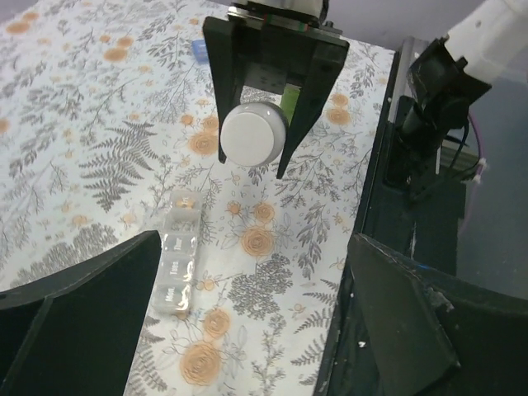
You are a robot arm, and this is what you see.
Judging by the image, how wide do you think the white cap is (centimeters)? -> 4.8 cm
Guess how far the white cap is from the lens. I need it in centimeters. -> 22.4 cm
